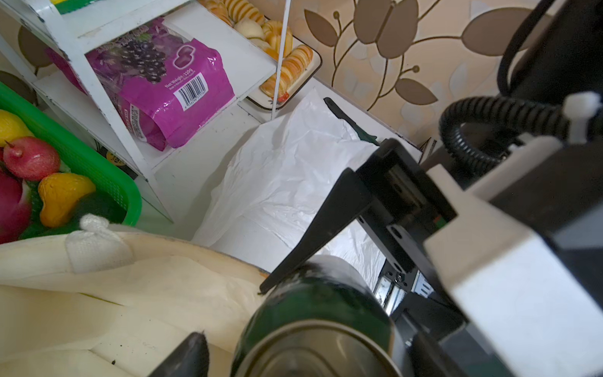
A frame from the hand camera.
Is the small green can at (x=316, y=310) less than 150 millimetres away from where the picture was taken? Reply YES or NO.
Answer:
YES
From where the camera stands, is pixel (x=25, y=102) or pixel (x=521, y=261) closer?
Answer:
pixel (x=521, y=261)
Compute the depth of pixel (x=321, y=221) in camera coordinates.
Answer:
131 millimetres
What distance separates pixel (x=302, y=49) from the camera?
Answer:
710 millimetres
